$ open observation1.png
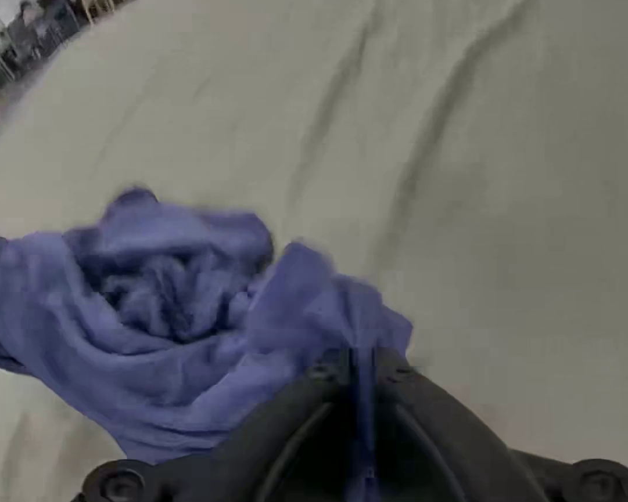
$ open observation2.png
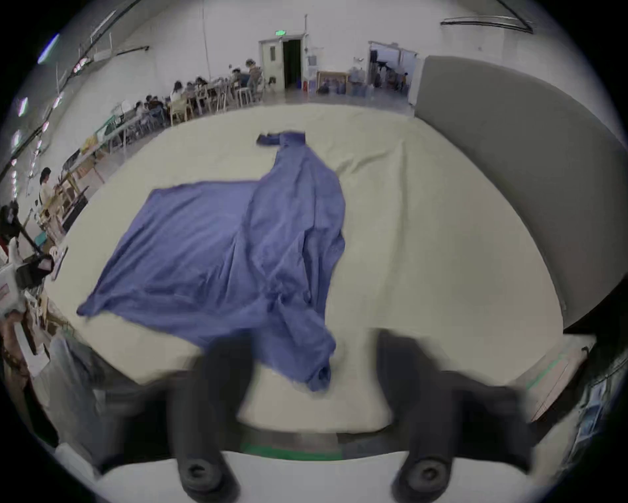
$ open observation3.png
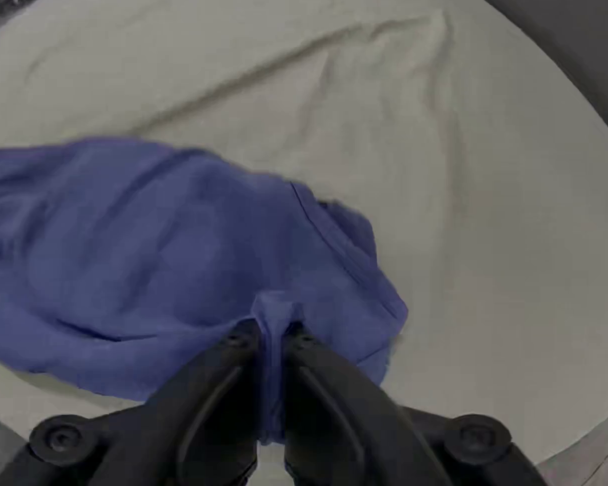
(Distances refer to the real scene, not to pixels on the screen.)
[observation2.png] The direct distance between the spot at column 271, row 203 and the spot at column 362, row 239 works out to 0.174m.
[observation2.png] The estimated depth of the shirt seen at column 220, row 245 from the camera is 0.283m.
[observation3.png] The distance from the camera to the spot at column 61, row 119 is 0.200m.
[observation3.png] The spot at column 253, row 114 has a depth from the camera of 0.219m.
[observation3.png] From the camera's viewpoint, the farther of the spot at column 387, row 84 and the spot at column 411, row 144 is the spot at column 387, row 84.
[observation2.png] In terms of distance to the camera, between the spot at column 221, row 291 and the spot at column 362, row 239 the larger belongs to the spot at column 362, row 239.
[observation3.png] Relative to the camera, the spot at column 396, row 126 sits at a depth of 0.230m.
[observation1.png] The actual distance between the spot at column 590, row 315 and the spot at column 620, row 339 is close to 0.025m.
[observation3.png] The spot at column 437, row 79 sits 0.280m from the camera.
